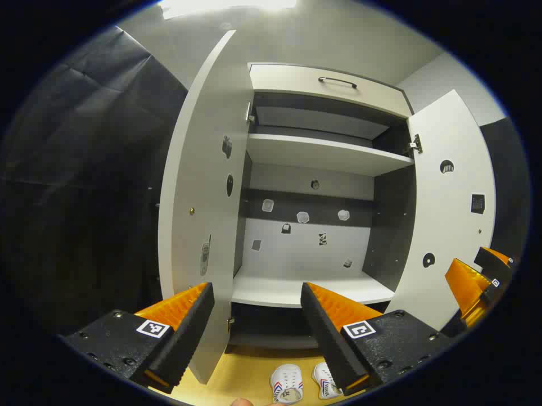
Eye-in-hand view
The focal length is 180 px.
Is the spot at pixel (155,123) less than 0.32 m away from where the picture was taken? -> No
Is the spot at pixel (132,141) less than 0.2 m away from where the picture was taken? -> No
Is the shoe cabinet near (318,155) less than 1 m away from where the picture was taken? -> Yes
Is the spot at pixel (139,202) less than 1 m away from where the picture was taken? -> Yes
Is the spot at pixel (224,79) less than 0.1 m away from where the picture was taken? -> No
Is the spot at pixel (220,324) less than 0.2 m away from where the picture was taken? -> No
